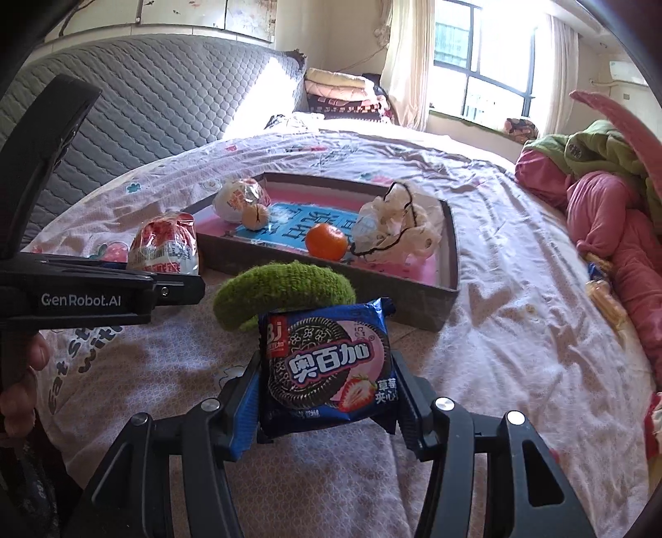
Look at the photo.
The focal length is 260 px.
Depth to the grey quilted headboard at <145, 120>, please. Roughly is fine.
Answer:
54 cm, roughly.
In three-dimensional space, how far apart are the blue cookie packet at <327, 368> and the grey quilted headboard at <145, 120>? Roughly is fine.
Answer:
About 96 cm apart.
How far is the blue cookie packet at <327, 368> from me, looking through this camera? Roughly is fine.
Answer:
I'd estimate 10 cm.
Using depth, how far is pixel <265, 479> from pixel <269, 251>? Roughly is fine.
Answer:
Best guess: 15 cm.
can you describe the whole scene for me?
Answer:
a black gripper is holding a blue cookie packet above a bed with a pale patterned sheet. behind it there's a fuzzy green item and a shallow box with an orange fruit-like object and some crumpled plastic in it. further back are a grey quilted headboard, a stack of folded fabric, a bright window with curtains, and pink and green bedding on the right.
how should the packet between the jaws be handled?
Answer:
grip it gently by the sides so whatever's inside doesn't get crushed.
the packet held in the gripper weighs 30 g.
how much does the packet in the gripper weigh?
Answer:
it weighs 30 g.
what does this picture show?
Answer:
it shows a gripper holding a snack packet over a bed with a box of assorted items on it, in a sunlit room.
